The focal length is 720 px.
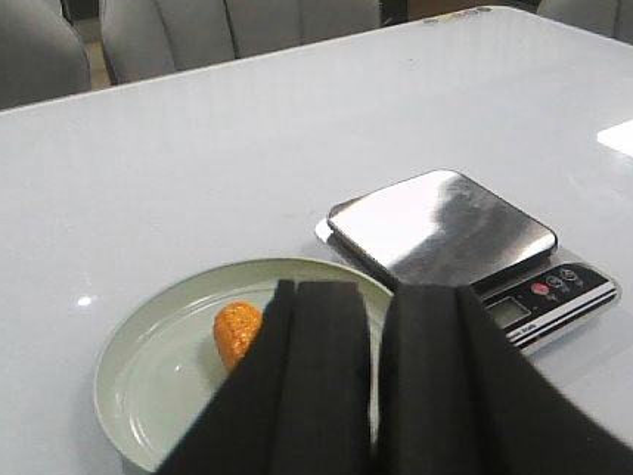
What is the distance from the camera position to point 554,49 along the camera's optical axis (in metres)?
0.973

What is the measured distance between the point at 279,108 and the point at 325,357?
0.763 m

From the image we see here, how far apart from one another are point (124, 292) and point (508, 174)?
0.365 m

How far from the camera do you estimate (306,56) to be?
38.53 inches

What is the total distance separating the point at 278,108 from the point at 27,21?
433 millimetres

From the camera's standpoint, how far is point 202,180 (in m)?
0.703

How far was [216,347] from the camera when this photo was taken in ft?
1.623

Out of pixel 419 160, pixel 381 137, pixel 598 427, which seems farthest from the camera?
pixel 381 137

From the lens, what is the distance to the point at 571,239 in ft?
1.949

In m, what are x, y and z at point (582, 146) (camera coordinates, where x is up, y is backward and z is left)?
(0.093, -0.730, -0.276)

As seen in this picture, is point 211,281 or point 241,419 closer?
point 241,419

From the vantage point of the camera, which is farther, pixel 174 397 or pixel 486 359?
pixel 174 397

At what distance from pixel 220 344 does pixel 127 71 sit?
0.752 metres

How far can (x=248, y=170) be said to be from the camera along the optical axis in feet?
2.351

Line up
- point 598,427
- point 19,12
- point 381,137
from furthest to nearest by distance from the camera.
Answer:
point 19,12
point 381,137
point 598,427

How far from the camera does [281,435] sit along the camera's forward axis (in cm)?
8.1

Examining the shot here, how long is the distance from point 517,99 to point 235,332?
52.6cm

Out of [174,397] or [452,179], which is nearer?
[174,397]

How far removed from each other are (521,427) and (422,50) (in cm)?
96.2

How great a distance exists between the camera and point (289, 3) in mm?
1261

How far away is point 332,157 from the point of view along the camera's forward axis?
733mm

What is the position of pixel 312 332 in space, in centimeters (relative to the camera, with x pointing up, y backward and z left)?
(-1.3, -10.1, 0.1)

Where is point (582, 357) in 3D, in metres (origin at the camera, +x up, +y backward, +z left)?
(-0.080, -0.482, -0.177)
